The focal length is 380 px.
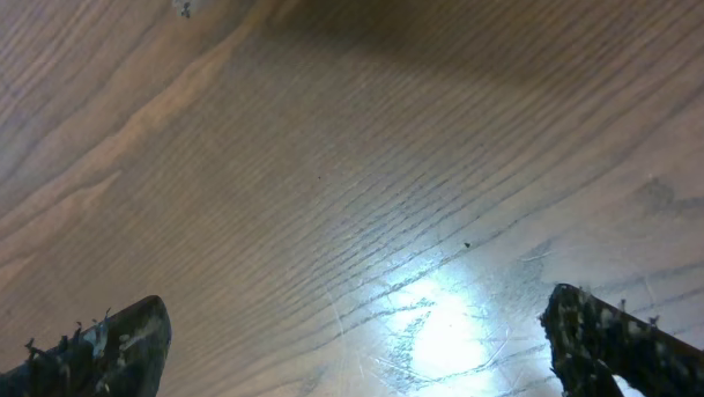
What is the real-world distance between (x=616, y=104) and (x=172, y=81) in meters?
0.24

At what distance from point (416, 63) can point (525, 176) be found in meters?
0.08

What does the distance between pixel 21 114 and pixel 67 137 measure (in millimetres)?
37

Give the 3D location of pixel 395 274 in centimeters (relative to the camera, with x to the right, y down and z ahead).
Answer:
(2.6, 4.5, 22.2)

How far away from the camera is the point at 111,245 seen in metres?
0.25

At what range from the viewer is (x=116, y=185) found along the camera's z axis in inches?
9.52

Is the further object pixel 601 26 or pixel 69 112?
pixel 69 112

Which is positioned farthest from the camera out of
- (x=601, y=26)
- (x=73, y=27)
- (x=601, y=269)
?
(x=73, y=27)

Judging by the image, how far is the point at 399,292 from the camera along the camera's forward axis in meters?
0.22

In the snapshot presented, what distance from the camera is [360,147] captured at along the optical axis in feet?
0.68

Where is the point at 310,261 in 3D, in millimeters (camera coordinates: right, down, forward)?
(-25, 38, 229)

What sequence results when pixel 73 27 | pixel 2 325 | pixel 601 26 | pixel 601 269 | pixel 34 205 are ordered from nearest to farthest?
1. pixel 601 26
2. pixel 601 269
3. pixel 73 27
4. pixel 34 205
5. pixel 2 325

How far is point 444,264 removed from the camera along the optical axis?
0.21m

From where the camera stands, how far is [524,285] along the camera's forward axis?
8.26 inches

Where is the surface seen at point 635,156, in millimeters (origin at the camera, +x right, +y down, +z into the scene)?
(140, -21, 185)

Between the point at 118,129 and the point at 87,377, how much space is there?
0.21m

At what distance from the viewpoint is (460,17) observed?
185mm

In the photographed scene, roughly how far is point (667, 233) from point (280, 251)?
0.685 ft

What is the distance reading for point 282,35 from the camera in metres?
0.20

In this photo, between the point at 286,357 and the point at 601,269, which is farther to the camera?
the point at 286,357

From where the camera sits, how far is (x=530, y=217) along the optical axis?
20.1cm

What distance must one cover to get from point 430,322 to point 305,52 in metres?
0.17
